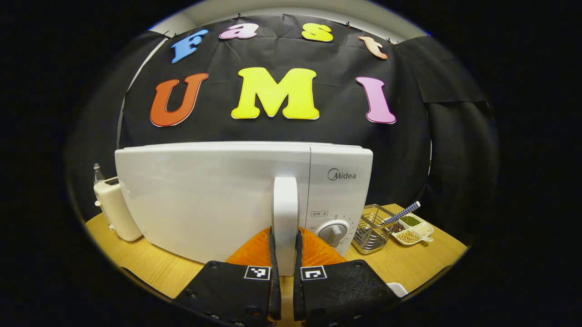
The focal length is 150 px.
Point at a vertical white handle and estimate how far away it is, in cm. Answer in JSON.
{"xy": [285, 213], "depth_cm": 11.5}
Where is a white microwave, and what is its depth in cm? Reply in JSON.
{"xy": [213, 195], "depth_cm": 13.8}
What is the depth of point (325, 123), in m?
0.587
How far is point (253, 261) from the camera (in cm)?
7.4
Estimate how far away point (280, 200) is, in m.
0.117
